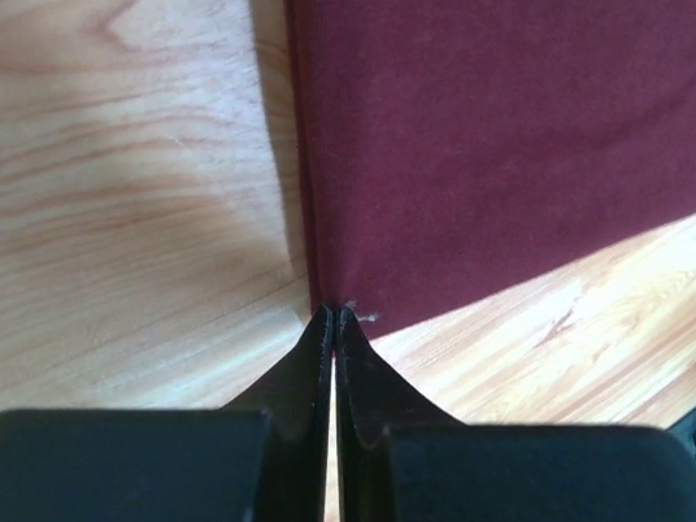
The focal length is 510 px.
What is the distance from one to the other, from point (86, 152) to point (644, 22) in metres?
0.166

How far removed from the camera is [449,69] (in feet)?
0.434

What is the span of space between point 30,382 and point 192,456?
112 mm

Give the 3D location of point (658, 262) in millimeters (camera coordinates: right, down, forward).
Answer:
(154, 1, 252)

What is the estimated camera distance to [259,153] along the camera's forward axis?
12.1 centimetres

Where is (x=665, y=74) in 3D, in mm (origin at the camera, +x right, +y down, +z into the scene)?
(110, -65, 175)

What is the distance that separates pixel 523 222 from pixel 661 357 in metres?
0.202

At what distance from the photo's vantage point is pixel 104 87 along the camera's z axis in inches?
3.86

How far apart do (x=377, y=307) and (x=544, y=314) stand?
0.096 meters

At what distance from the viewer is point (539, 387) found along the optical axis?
0.830 ft

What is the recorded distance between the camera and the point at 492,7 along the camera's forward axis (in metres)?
0.129

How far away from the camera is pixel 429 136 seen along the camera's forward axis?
14.0cm

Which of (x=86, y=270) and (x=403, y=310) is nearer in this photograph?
(x=86, y=270)

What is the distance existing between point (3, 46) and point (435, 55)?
3.72 inches

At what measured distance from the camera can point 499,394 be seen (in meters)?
0.236

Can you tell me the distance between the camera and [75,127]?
9.9cm

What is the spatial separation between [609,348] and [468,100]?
0.191m

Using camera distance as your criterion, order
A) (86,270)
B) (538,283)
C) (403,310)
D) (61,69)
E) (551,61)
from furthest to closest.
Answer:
(538,283) > (403,310) > (551,61) > (86,270) > (61,69)

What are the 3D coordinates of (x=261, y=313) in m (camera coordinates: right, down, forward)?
(-0.025, 0.015, 0.145)

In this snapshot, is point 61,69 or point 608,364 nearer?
point 61,69

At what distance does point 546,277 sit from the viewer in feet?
0.681

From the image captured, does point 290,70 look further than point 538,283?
No

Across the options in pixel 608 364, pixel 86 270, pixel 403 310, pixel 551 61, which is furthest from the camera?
pixel 608 364
